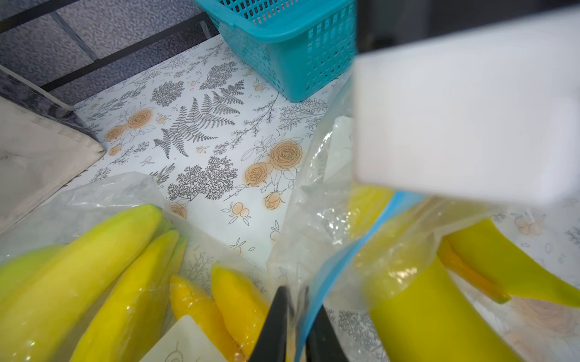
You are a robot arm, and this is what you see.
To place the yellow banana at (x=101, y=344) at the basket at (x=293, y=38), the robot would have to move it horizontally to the right in the image.
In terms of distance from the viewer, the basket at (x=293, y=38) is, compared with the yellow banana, farther.
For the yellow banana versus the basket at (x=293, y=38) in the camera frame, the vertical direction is down.
